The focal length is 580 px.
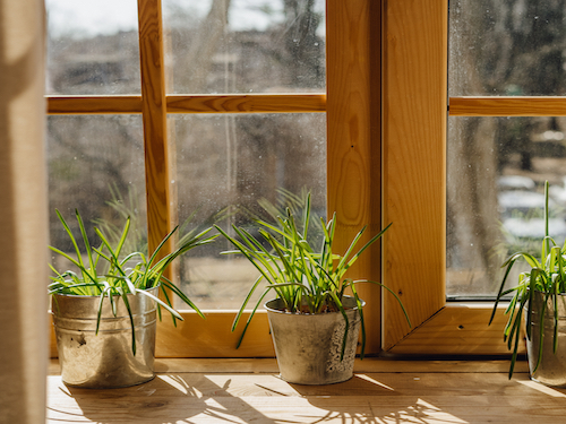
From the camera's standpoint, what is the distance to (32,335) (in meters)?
0.58

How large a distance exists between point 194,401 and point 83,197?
49 centimetres

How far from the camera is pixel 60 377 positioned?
1.11m

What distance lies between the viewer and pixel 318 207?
3.82ft

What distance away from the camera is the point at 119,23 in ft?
3.83

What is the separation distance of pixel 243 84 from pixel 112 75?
263 mm

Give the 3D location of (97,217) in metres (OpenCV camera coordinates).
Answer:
(-0.37, 0.01, 1.21)

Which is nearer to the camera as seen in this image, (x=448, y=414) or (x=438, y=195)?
(x=448, y=414)

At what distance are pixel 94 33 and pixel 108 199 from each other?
0.33 meters

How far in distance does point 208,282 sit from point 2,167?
0.67 meters

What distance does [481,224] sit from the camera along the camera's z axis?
1142 mm

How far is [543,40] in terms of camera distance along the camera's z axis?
3.58ft

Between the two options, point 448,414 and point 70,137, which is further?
point 70,137

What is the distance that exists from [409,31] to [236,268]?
0.57m

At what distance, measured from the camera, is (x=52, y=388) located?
3.45ft

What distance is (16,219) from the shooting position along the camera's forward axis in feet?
1.88

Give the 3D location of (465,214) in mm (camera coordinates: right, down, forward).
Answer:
(365, 5, 1141)

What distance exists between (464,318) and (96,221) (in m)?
0.76

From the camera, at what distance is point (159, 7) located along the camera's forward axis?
3.70 ft

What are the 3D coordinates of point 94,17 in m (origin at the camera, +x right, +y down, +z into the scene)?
(-0.37, -0.38, 1.17)

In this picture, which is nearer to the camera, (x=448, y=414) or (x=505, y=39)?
(x=448, y=414)
